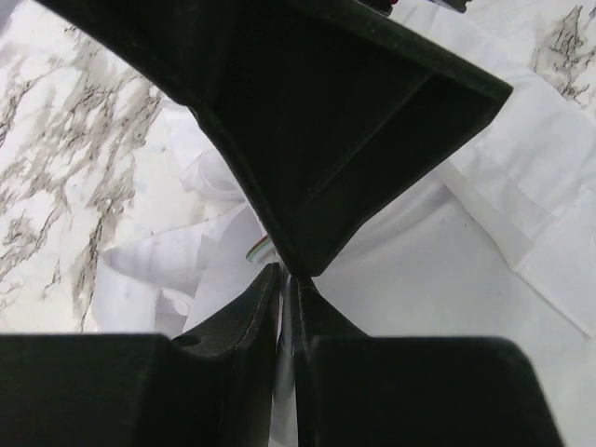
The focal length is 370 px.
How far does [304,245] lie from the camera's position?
110 mm

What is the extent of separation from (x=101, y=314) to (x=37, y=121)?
0.21m

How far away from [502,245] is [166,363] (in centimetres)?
24.7

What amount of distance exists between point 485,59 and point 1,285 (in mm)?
437

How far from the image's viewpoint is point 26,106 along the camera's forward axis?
0.35 m

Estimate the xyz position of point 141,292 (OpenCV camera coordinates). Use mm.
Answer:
(-100, 41, 228)

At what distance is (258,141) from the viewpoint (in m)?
0.08

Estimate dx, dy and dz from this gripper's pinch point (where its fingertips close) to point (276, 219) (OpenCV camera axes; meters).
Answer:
(0.000, -0.021, -0.051)

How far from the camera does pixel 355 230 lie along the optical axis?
11.4 cm

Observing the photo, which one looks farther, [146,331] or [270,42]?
[146,331]

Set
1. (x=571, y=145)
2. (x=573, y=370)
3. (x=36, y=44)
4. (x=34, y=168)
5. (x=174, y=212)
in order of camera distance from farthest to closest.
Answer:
(x=36, y=44)
(x=34, y=168)
(x=174, y=212)
(x=571, y=145)
(x=573, y=370)

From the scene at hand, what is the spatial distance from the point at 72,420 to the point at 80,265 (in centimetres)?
32.1

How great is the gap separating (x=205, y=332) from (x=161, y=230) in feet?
0.77

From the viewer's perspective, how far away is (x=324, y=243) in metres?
0.11

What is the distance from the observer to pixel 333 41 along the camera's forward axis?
2.76 inches

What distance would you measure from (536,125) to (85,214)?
1.175 feet

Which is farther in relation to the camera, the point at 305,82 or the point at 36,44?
the point at 36,44

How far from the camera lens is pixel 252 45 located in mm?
65

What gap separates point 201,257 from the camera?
0.27 meters

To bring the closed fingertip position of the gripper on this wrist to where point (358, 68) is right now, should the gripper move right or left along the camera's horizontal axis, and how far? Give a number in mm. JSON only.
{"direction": "right", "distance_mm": 19}

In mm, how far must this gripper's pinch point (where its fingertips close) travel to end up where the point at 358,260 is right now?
115

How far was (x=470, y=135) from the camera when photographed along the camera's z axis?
8.4 cm

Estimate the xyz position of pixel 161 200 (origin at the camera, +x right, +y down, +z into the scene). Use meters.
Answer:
(-0.114, -0.022, 0.300)

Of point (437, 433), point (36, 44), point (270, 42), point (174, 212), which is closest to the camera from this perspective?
point (437, 433)

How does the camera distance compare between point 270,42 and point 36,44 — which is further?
point 36,44

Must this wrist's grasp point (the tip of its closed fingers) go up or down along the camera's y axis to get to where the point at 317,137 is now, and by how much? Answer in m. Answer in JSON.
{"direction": "up", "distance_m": 0.040}

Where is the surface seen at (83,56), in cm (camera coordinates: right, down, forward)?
(-21.0, -16.6, 34.8)
